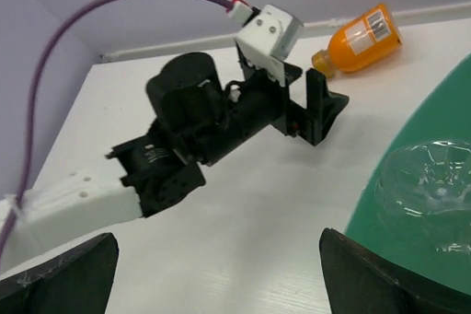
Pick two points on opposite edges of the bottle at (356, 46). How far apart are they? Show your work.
Real size ~ 6.1 cm
Edges: (344, 27), (367, 65)
Size in the image = sqrt((367 - 344)**2 + (65 - 27)**2) = 44 px
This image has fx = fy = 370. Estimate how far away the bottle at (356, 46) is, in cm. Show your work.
Depth = focal length * real size / size in the image = 370 * 6.1 / 44 = 51.3 cm
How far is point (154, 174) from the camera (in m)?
0.363
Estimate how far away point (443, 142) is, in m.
0.202
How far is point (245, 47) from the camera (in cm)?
36.8
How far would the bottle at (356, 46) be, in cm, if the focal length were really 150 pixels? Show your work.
Depth = focal length * real size / size in the image = 150 * 6.1 / 44 = 20.8 cm
